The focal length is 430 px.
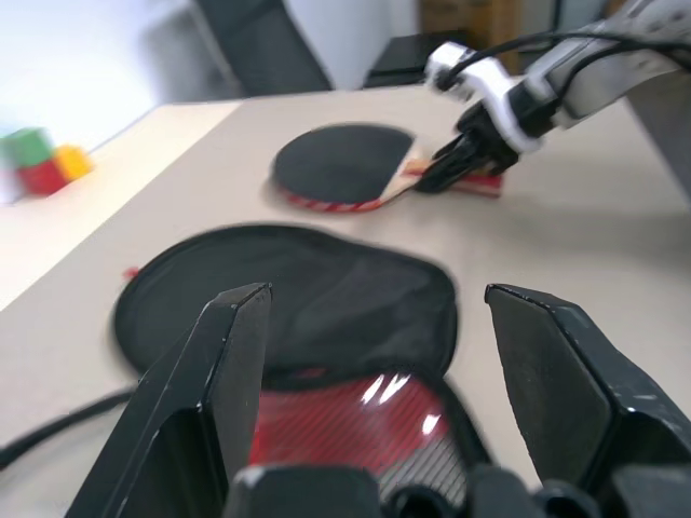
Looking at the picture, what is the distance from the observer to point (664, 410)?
58 millimetres

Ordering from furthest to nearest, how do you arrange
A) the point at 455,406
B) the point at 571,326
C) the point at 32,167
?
1. the point at 32,167
2. the point at 455,406
3. the point at 571,326

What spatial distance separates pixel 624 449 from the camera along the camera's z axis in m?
0.06

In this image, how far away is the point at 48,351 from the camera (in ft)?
1.16

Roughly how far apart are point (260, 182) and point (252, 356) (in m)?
0.47

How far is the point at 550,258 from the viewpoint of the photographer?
336 millimetres

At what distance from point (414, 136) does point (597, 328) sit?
50.4 cm

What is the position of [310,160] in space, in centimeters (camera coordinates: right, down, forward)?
(-4.1, -12.6, 52.3)

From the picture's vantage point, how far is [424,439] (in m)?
0.23

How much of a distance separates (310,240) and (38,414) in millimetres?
250

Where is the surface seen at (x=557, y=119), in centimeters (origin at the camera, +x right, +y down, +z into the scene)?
(17.6, -11.7, 34.3)

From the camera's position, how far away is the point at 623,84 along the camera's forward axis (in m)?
0.30

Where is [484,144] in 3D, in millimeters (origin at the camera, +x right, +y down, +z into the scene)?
(128, -107, 383)

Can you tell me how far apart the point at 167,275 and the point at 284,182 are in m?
0.17

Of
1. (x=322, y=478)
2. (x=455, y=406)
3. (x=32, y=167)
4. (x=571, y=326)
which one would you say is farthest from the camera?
(x=32, y=167)

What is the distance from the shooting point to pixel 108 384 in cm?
31.3

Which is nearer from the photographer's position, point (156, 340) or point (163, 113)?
point (156, 340)

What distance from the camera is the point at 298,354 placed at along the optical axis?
0.30 meters

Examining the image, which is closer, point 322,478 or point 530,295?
point 322,478

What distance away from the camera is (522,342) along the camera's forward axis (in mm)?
86

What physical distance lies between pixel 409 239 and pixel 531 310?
1.011 ft

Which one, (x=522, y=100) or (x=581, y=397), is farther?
(x=522, y=100)

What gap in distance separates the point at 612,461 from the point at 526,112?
13.17 inches
